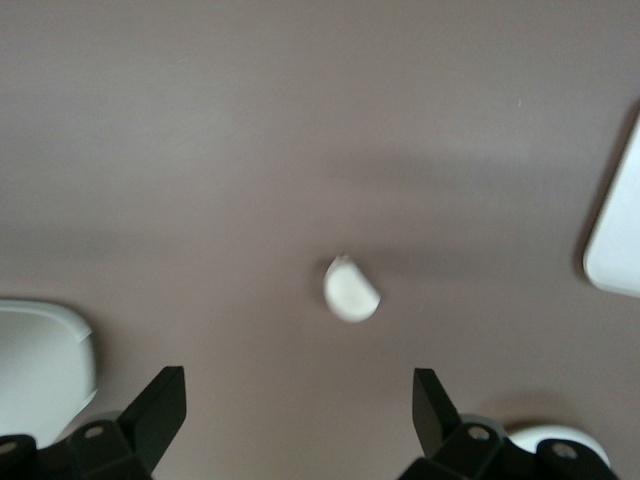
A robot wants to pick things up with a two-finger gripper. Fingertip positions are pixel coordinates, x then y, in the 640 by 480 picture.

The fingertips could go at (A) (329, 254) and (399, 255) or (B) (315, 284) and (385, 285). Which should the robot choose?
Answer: B

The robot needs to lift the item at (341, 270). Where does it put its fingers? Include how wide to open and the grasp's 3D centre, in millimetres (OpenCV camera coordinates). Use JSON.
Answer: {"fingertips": [[324, 304], [369, 270]], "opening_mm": 63, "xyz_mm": [26, 48, 431]}

